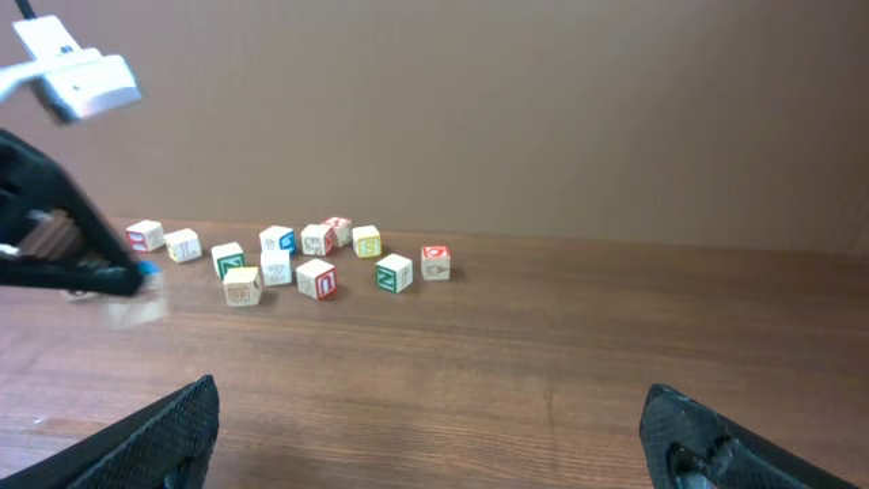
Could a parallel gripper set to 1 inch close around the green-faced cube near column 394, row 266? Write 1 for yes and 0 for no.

0

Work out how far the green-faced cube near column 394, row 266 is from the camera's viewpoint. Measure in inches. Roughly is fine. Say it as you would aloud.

Nineteen inches

